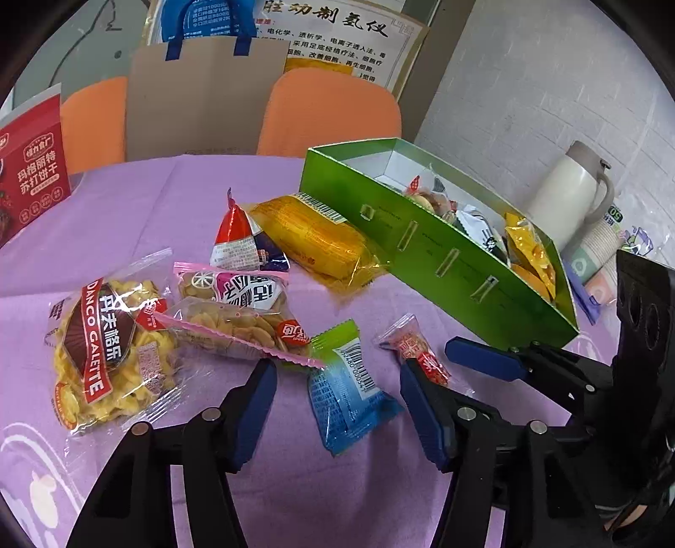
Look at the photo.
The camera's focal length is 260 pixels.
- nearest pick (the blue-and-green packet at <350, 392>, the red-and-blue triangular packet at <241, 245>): The blue-and-green packet
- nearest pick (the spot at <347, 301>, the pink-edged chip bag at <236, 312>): The pink-edged chip bag at <236, 312>
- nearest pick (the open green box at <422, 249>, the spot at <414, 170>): The open green box at <422, 249>
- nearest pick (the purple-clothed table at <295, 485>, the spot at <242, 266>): The purple-clothed table at <295, 485>
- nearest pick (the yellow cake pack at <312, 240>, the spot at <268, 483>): The spot at <268, 483>
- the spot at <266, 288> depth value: 13cm
